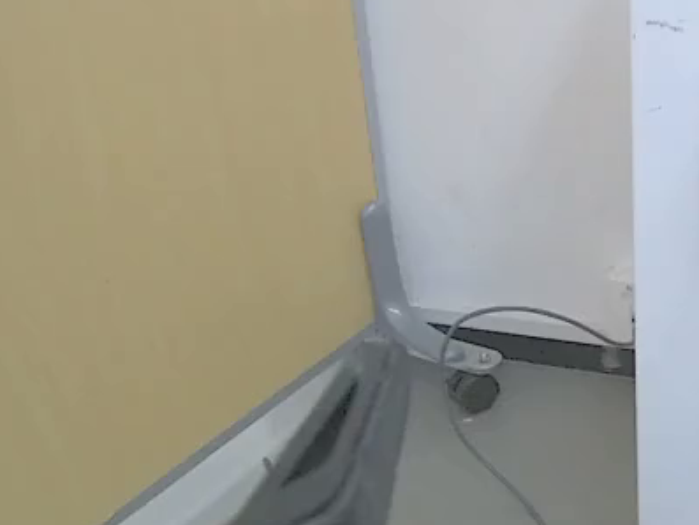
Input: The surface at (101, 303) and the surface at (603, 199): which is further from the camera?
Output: The surface at (603, 199)
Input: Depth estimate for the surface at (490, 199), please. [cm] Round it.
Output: 117cm
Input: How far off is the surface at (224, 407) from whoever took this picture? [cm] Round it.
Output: 106cm
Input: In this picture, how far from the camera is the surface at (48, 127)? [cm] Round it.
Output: 84cm
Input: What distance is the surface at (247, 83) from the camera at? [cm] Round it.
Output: 102cm
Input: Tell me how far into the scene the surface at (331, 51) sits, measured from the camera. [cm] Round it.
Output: 112cm
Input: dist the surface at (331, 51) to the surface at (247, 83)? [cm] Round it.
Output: 15cm
